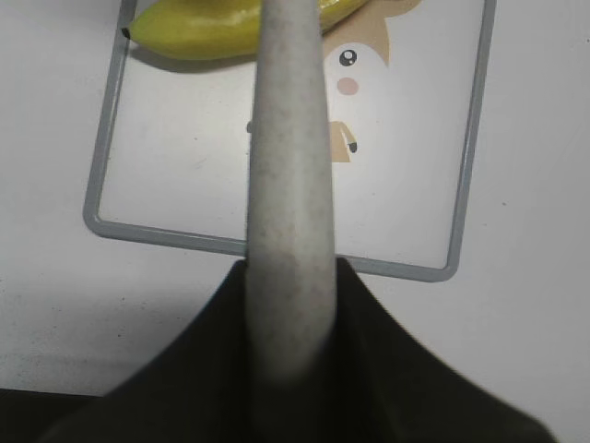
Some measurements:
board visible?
Yes.

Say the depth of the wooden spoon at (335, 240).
Not visible.

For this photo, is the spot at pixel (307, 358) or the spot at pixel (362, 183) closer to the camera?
The spot at pixel (307, 358).

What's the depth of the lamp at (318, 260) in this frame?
Not in this picture.

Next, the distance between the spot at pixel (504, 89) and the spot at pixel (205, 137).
~7.6 inches.

